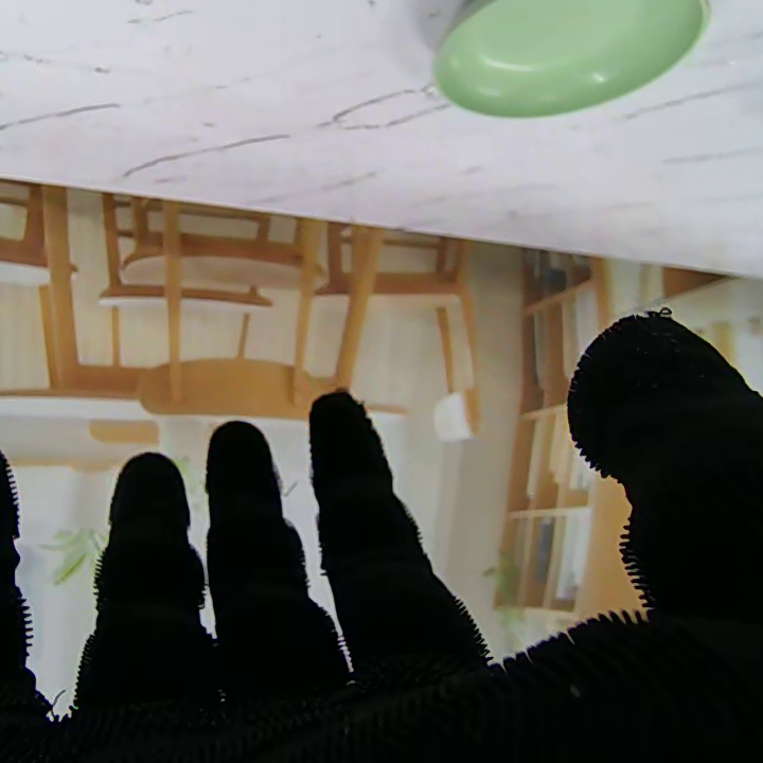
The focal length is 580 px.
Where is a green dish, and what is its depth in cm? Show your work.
Location: (540, 56)
Opposite edges: (436, 58), (681, 58)
Size in the image = 681 − 436 = 245 px
Physical size ≈ 10.1 cm
Distance from the camera = focal length × physical size / size in the image = 580 × 10.1 / 245 = 23.9 cm
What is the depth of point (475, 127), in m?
0.325
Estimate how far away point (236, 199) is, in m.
0.437
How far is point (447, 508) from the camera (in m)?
0.624
